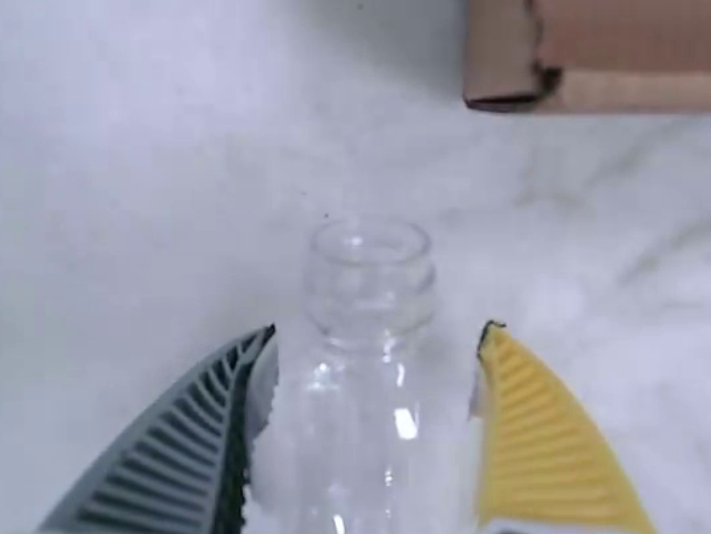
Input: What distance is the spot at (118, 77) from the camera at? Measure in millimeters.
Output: I'd say 123 mm.
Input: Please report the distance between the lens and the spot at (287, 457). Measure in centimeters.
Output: 14.1 cm or so.
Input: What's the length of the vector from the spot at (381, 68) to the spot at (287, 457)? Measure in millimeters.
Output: Approximately 90 mm.
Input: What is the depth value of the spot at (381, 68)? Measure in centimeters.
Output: 12.2 cm.
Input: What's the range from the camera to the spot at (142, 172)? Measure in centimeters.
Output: Estimated at 12.7 cm.
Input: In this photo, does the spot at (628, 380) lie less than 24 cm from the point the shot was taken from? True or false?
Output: True.
